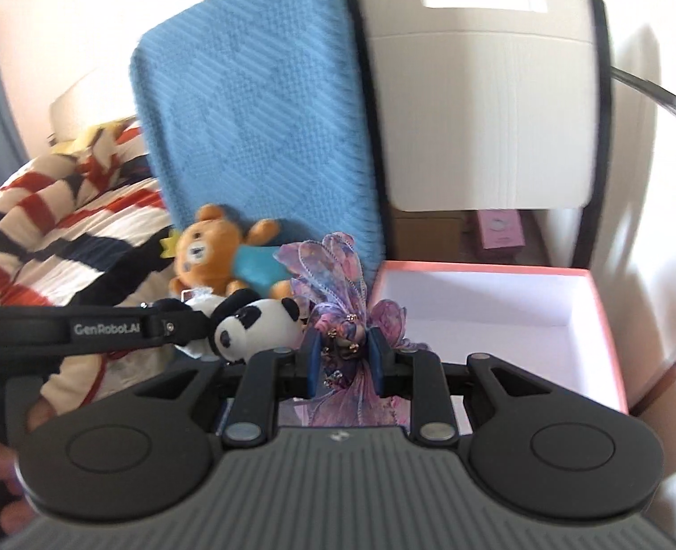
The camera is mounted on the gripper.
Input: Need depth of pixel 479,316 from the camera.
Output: ~43.9 centimeters
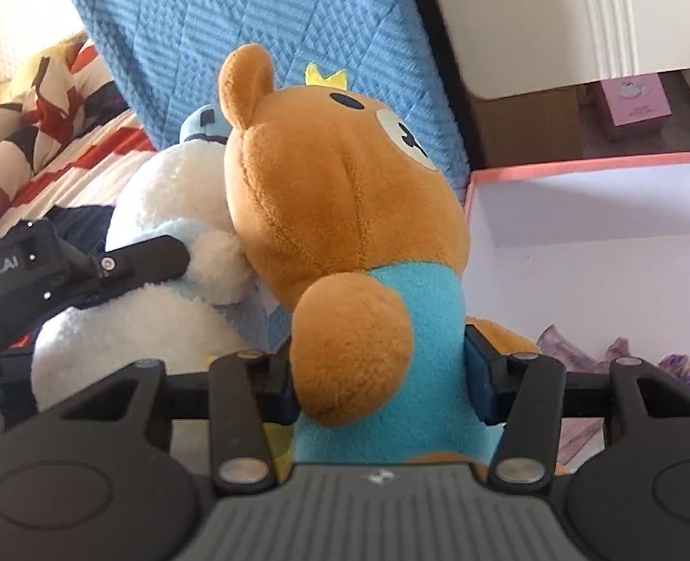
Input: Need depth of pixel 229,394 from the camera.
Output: ~8.2 centimeters
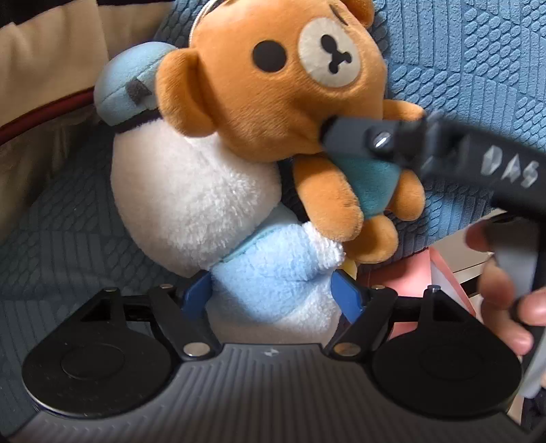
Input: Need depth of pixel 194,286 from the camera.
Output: ~11.3 centimeters
